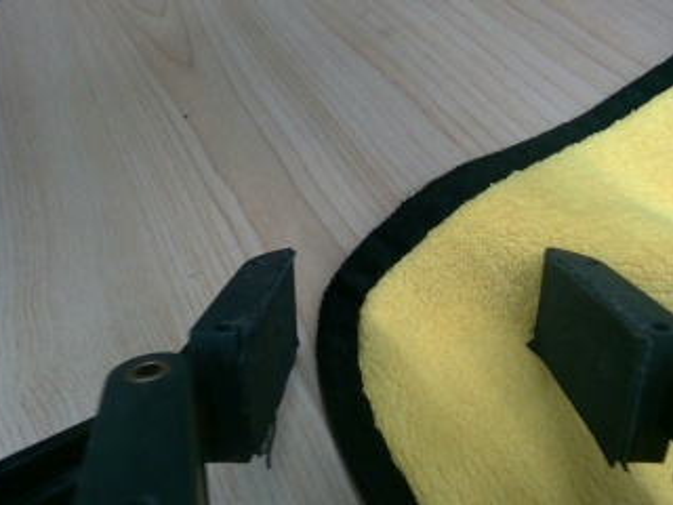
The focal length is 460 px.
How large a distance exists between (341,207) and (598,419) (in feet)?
0.283

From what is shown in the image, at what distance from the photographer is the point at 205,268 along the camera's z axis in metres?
0.131

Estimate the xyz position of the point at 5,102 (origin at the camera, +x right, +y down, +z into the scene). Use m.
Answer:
(-0.124, -0.057, 0.183)

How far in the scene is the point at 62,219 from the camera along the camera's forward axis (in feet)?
0.485

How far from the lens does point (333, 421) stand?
0.104m

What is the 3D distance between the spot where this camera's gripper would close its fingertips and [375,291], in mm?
11

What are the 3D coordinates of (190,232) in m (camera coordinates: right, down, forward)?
(-0.042, -0.006, 0.138)

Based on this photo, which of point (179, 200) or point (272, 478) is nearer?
point (272, 478)

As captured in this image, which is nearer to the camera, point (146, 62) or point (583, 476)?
point (583, 476)

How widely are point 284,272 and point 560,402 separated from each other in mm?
58

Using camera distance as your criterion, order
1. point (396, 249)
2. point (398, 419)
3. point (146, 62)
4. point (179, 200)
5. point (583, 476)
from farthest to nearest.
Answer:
point (146, 62)
point (179, 200)
point (396, 249)
point (398, 419)
point (583, 476)

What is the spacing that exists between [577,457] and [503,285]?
0.037 metres

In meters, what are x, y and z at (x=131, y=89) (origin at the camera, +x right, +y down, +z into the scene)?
(-0.076, -0.061, 0.178)

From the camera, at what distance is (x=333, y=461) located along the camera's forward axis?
0.326ft

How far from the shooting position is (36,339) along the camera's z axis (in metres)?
0.127

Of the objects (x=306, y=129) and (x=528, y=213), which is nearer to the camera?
(x=528, y=213)

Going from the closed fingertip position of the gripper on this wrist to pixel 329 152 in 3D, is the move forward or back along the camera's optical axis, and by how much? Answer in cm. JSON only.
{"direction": "forward", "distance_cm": 3.6}

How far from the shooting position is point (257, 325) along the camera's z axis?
0.073m

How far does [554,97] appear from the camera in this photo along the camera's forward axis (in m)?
0.146

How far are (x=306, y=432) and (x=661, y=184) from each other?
118 millimetres

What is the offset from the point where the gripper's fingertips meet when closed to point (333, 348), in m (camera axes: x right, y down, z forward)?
(-0.020, 0.015, 0.001)

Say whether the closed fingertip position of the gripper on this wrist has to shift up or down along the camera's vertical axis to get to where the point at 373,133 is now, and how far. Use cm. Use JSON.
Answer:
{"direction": "up", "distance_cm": 4.7}

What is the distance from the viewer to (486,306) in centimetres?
10.2

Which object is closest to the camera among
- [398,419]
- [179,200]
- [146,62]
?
[398,419]

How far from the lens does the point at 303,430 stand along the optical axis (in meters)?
0.104

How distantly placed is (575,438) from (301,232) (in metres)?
0.085

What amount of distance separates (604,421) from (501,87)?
0.118 m
